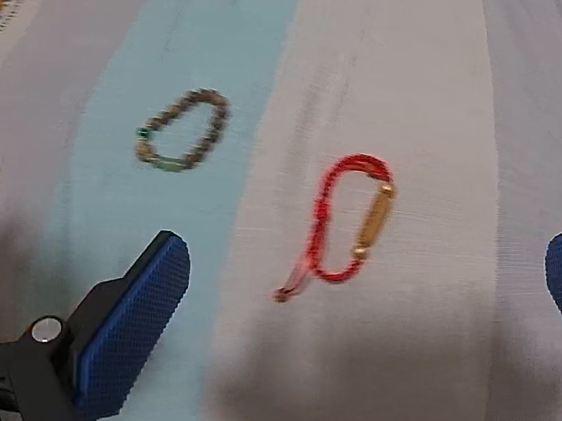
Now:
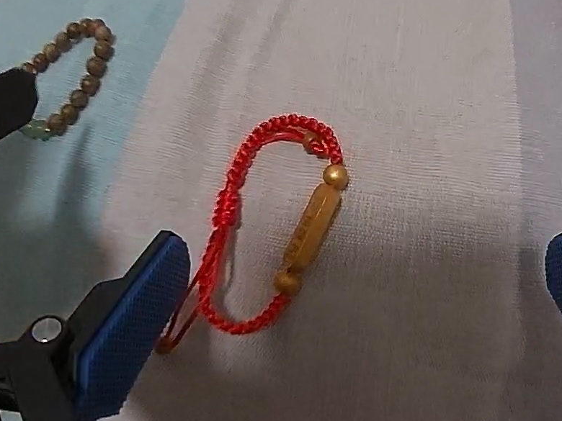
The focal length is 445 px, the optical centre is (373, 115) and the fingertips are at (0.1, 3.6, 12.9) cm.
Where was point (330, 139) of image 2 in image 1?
[383, 168]
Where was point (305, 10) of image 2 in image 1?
[360, 87]
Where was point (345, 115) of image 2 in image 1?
[392, 153]
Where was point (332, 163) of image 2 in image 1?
[385, 182]
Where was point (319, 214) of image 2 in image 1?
[379, 210]
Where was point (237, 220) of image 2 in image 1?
[327, 217]
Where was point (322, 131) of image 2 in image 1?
[378, 163]
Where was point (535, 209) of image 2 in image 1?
[510, 223]
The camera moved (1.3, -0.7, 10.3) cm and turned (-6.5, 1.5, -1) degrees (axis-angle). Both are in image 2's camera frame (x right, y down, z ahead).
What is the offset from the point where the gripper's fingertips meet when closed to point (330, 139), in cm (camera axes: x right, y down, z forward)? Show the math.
Same point in image 1: (383, 168)
Lens distortion: small
Corrected for the turn = (383, 168) rotated by (6.5, -1.5, 1) degrees = (371, 117)
Parallax in x = 371 − 330 = 41 px
Pixels from centre = 371 − 373 = -2 px
Depth = (focal length × move right − pixels from centre × move ahead) / parallax = (445 × 1.3 − (-2) × 10.3) / 41 = (578.5 − (-20.6)) / 41 = 599.1 / 41 = 14.6 cm
Right of the camera = (x − centre x) × depth / focal length = (330 − 373) × 14.6 / 445 = -1.4 cm
Down from the camera = (y − centre y) × depth / focal length = (139 − 115) × 14.6 / 445 = 0.8 cm
Offset = (right, down, depth) − fingertips = (-1.4, 0.8, 14.6) − (0.1, 3.6, 12.9) = (-1.5, -2.8, 1.7) cm
Between the fingers? no
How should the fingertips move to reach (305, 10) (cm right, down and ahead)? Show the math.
Same point in image 1: (360, 87)
Lens distortion: small
Corrected for the turn = (360, 87) rotated by (6.5, -1.5, 1) degrees = (349, 35)
Parallax in x = 349 − 305 = 44 px
Pixels from centre = 349 − 373 = -24 px
Depth = (focal length × move right − pixels from centre × move ahead) / parallax = (445 × 1.3 − (-24) × 10.3) / 44 = (578.5 − (-247.2)) / 44 = 825.7 / 44 = 18.8 cm
Right of the camera ≈ -3.0 cm
Down from the camera ≈ -4.6 cm
Offset = (right, down, depth) − fingertips = (-3.0, -4.6, 18.8) − (0.1, 3.6, 12.9) = (-3.1, -8.2, 5.9) cm
Between the fingers? no
